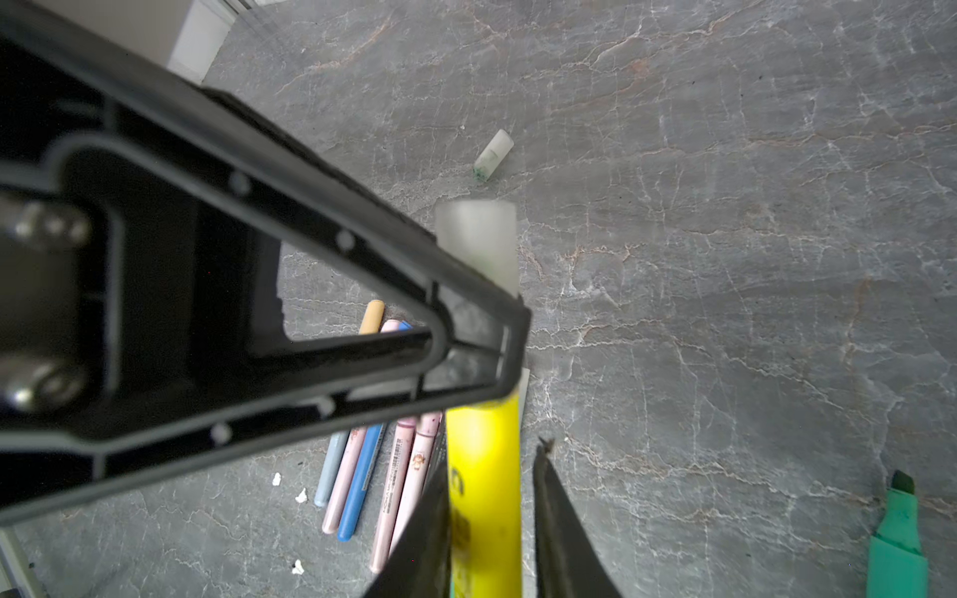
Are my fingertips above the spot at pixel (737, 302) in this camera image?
No.
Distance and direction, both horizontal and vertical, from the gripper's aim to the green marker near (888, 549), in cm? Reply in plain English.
That's 15.4 cm right and 5.6 cm down.
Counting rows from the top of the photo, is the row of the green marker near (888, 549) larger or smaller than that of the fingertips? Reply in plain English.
The row number is larger for the green marker near (888, 549).
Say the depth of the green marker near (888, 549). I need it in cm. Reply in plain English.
13.0 cm or so.
